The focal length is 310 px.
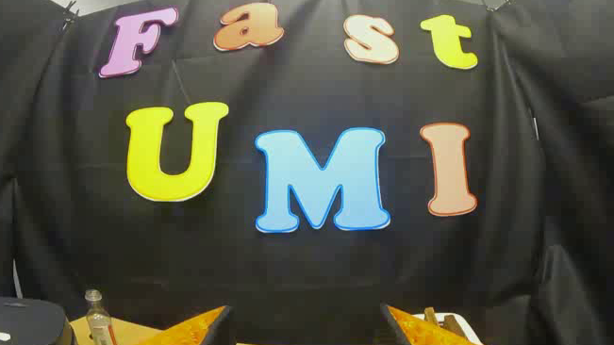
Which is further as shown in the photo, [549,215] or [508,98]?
[508,98]

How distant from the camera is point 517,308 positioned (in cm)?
64.8

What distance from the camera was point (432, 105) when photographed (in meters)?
0.847

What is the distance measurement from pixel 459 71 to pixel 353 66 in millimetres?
382

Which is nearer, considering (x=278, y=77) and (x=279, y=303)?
(x=279, y=303)

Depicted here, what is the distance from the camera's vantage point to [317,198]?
757 mm

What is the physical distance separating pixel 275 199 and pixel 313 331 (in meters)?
0.411

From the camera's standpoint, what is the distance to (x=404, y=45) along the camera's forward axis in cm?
90.7

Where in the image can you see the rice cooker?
(13, 334)

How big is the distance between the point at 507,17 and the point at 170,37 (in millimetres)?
1254

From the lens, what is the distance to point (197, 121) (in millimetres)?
767

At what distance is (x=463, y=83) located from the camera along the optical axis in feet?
2.867

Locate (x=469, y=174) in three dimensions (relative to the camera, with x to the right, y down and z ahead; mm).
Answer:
(475, 4, 797)

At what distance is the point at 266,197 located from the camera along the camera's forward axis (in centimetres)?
75.5

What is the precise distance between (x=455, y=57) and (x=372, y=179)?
2.011ft

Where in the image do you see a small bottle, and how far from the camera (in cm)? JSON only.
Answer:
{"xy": [103, 322], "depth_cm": 47.2}

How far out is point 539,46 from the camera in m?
0.695

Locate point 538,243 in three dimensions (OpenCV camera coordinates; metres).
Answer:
(0.684, 0.229, 0.680)
